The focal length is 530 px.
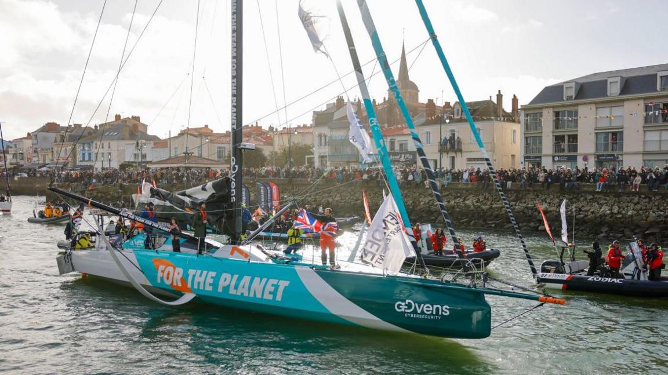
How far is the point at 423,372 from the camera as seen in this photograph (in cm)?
1106

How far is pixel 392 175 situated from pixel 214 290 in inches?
225

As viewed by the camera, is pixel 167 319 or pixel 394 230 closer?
pixel 394 230

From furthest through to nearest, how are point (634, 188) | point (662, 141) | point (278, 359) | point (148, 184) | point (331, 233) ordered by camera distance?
1. point (662, 141)
2. point (634, 188)
3. point (148, 184)
4. point (331, 233)
5. point (278, 359)

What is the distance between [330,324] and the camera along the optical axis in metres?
13.4

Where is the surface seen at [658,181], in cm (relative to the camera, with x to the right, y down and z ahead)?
(2054, -40, 3388)

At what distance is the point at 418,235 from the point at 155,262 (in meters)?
10.6

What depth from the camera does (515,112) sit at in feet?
213

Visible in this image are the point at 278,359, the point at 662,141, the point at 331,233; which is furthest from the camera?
the point at 662,141

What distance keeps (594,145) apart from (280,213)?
145 feet

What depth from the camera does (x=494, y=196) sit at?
40750mm

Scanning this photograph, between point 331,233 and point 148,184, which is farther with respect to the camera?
point 148,184

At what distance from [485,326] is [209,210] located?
834 centimetres

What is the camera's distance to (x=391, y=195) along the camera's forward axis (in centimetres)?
1232

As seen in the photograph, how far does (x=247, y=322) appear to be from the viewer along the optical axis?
1408 centimetres

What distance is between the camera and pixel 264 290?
1343 centimetres

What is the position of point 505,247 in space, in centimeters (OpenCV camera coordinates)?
(905, 318, 2817)

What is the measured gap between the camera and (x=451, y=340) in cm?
1285

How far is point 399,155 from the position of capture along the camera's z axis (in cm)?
6412

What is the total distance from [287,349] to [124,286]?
7.97 meters

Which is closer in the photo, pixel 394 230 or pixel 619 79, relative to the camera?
pixel 394 230

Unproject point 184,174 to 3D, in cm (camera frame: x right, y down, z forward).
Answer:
(-1510, -134, 5391)

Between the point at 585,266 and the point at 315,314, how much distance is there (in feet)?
38.6
